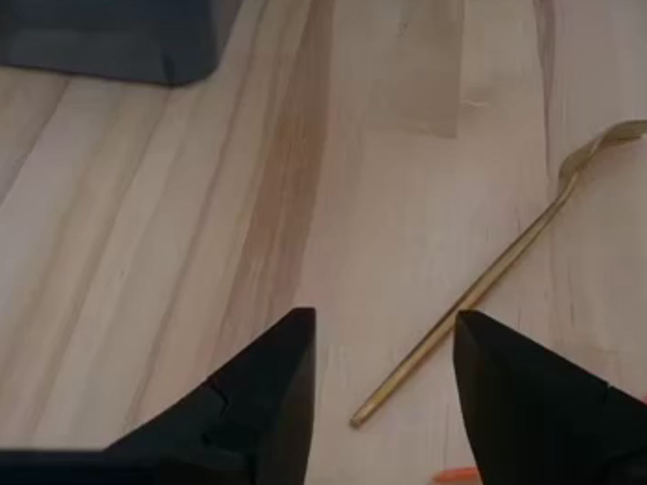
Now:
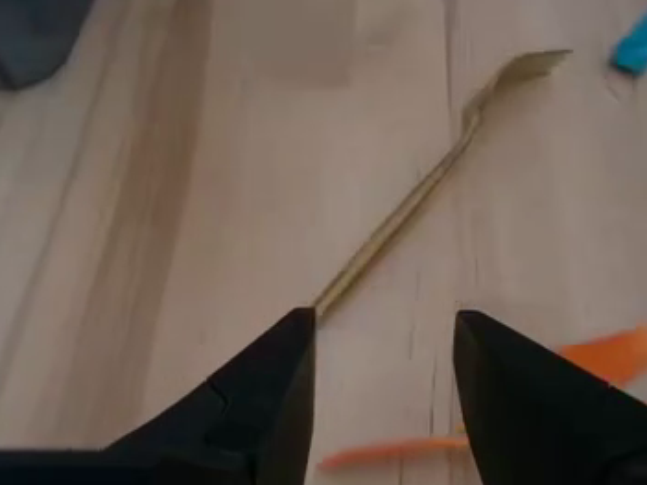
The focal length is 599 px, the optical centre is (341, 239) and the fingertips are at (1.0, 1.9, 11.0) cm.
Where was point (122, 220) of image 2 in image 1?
[255, 239]
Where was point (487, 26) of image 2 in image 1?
[584, 91]
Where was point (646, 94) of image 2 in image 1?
out of view
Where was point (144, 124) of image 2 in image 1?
[274, 151]
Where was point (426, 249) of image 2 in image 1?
[527, 294]
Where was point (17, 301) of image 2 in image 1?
[163, 308]
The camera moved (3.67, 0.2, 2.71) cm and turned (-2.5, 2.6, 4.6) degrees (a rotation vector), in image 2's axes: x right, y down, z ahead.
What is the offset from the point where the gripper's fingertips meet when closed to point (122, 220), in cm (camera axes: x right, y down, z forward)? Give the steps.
Same point in image 1: (255, 239)
Lens distortion: small
Corrected for the turn = (255, 239) rotated by (2.5, -2.6, -4.6) degrees = (226, 221)
Parallax in x = 226 − 122 = 104 px
Pixels from centre = 226 − 341 = -115 px
Depth = (focal length × move right − pixels from centre × move ahead) / parallax = (599 × 3.67 − (-115) × 2.71) / 104 = (2198.33 − (-311.65)) / 104 = 2509.98 / 104 = 24.1 cm
Right of the camera = (x − centre x) × depth / focal length = (122 − 341) × 24.1 / 599 = -8.8 cm
Down from the camera = (y − centre y) × depth / focal length = (220 − 239) × 24.1 / 599 = -0.8 cm
Offset = (right, down, depth) − fingertips = (-8.8, -0.8, 24.1) − (1.0, 1.9, 11.0) = (-9.8, -2.7, 13.1) cm
Is that point where the fingertips would close? no
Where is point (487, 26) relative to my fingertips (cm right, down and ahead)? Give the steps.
Same point in image 1: (584, 91)
Lens distortion: small
Corrected for the turn = (584, 91) rotated by (2.5, -2.6, -4.6) degrees = (542, 48)
Parallax in x = 542 − 487 = 55 px
Pixels from centre = 542 − 341 = 201 px
Depth = (focal length × move right − pixels from centre × move ahead) / parallax = (599 × 3.67 − 201 × 2.71) / 55 = (2198.33 − 544.71) / 55 = 1653.62 / 55 = 30.1 cm
Right of the camera = (x − centre x) × depth / focal length = (487 − 341) × 30.1 / 599 = 7.3 cm
Down from the camera = (y − centre y) × depth / focal length = (26 − 239) × 30.1 / 599 = -10.7 cm
Offset = (right, down, depth) − fingertips = (7.3, -10.7, 30.1) − (1.0, 1.9, 11.0) = (6.3, -12.6, 19.1) cm
Is that point where the fingertips would close? no
